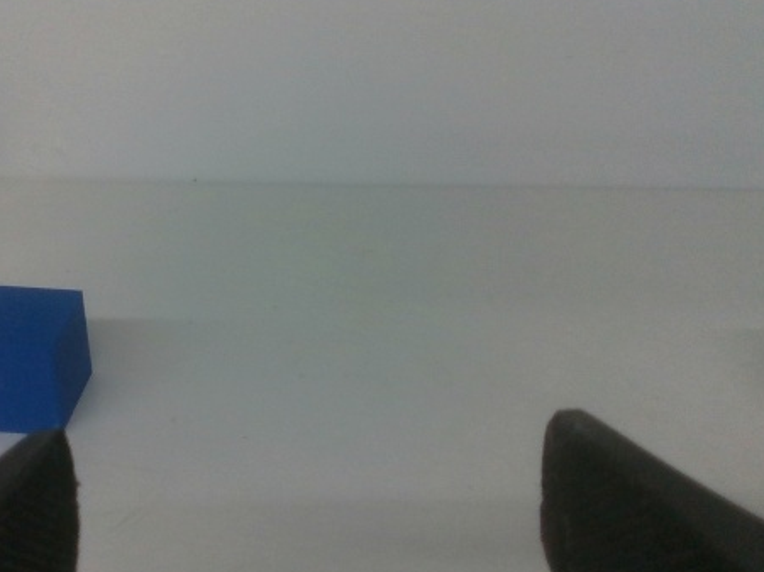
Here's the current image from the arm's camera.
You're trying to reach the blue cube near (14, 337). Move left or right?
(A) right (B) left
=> B
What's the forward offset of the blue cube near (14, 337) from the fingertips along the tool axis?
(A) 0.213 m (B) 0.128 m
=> A
